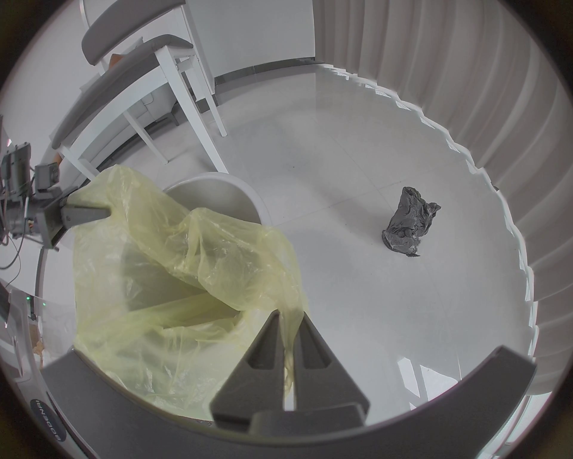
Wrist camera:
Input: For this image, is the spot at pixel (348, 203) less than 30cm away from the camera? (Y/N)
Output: N
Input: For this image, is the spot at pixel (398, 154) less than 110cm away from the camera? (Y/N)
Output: Y
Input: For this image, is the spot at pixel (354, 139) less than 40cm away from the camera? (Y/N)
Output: N
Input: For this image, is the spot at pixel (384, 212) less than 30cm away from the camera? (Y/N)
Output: N
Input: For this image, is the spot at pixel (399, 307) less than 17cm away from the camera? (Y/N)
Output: N
